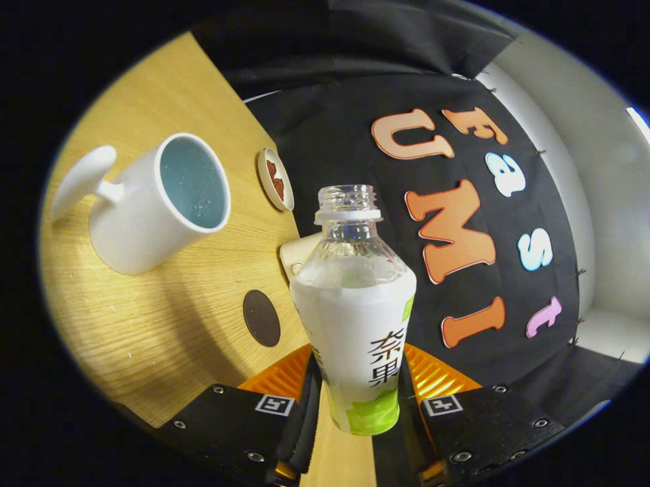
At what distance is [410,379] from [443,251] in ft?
2.31

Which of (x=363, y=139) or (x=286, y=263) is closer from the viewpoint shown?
(x=286, y=263)

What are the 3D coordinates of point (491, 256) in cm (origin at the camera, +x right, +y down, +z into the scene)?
(62.1, 5.2, 66.2)

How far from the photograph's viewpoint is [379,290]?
0.256 ft

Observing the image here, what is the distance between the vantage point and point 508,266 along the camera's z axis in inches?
25.95

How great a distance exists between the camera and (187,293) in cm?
17.3

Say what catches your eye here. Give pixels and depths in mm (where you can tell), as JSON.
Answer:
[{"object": "table", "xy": [145, 331]}, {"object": "bottle", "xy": [355, 318], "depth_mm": 79}, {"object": "cup", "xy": [156, 203]}]

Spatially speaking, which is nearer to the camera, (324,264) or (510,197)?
(324,264)

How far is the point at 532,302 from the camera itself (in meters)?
0.63

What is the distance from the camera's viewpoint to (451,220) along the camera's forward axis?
2.265 ft

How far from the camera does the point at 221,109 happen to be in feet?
1.17

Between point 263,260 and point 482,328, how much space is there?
0.84 meters

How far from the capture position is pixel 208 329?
0.18m

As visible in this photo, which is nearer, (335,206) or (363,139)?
(335,206)

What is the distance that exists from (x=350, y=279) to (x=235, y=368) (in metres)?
0.19

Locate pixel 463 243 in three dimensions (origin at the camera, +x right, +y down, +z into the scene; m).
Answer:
(0.487, -0.006, 0.678)

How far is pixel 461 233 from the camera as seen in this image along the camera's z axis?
683 millimetres

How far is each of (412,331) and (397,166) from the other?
687 mm
